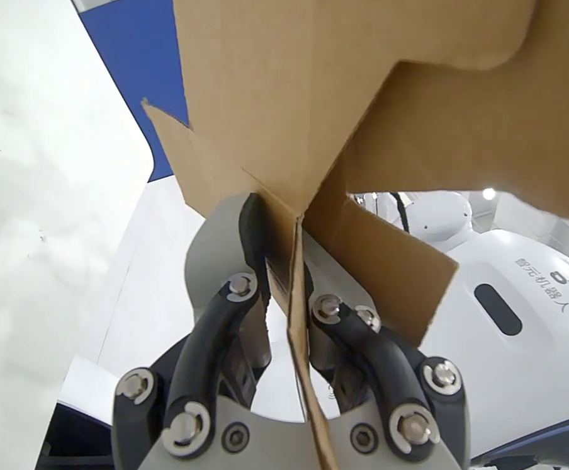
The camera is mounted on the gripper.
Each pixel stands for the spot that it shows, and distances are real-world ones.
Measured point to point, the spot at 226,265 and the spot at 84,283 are 326 mm apart.
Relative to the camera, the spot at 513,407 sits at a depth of 293 mm.
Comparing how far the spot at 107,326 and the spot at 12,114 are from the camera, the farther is the spot at 107,326.
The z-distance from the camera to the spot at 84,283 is 349 mm.
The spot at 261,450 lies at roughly 58 mm from the camera.
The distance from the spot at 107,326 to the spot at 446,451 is 1540 mm.
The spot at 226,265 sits 102 mm from the camera.
